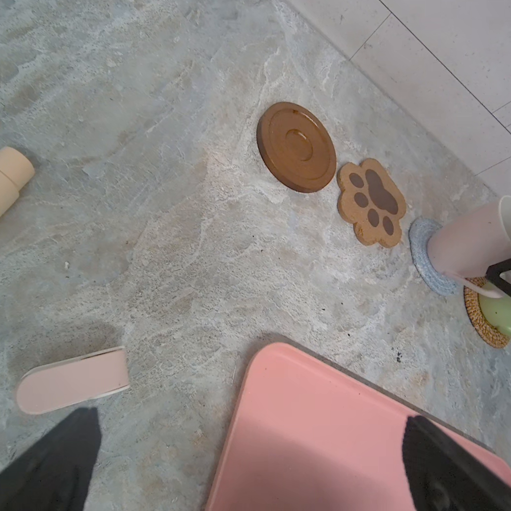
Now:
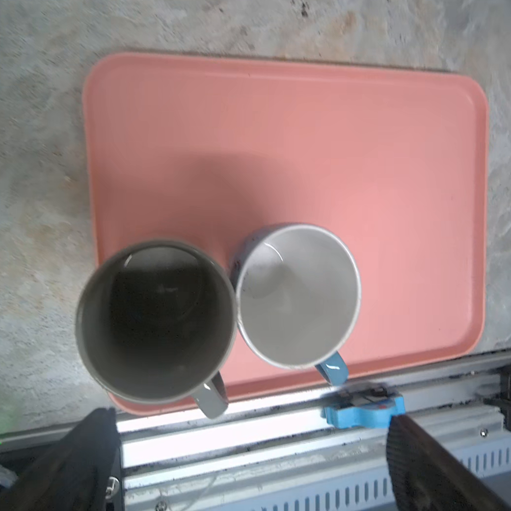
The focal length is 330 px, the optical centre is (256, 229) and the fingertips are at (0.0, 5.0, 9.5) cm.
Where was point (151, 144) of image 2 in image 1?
[277, 426]
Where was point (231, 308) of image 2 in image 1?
out of view
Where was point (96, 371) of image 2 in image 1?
out of view
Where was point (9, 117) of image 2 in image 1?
[180, 355]
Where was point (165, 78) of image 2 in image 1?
[302, 372]
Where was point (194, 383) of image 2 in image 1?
out of view
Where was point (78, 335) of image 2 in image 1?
out of view
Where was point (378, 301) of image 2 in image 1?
out of view
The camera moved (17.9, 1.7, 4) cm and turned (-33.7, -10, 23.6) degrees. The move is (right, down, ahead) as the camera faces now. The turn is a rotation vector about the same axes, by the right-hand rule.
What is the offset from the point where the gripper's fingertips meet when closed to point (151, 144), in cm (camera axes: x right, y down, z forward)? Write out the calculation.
Same point in image 1: (277, 426)
Lens distortion: small
With the camera's turn undone = (277, 426) rotated by (33.7, 10, -23.6) degrees = (362, 187)
Disparity in x = 362 - 151 = 211 px
Pixels from centre = 362 - 256 = 106 px
Depth = (focal length * move right - pixels from centre * move ahead) / disparity = (330 * 17.9 - 106 * 4) / 211 = (5907 - 424) / 211 = 5483 / 211 = 26.0 cm
Right of the camera: about -8.2 cm
Down from the camera: about -6.3 cm
Offset = (right, down, depth) - fingertips = (-8.2, -6.3, 26.0) - (0.0, 5.0, 9.5) = (-8.2, -11.3, 16.5) cm
Between the fingers? no
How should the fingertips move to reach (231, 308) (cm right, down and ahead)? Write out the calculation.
Same point in image 1: out of view, so can't triangulate
Estimated depth: about 18.0 cm
Right of the camera: about -1.4 cm
Down from the camera: about 4.0 cm
Offset = (right, down, depth) - fingertips = (-1.4, 4.0, 18.0) - (0.0, 5.0, 9.5) = (-1.4, -1.0, 8.5) cm
Between the fingers? no
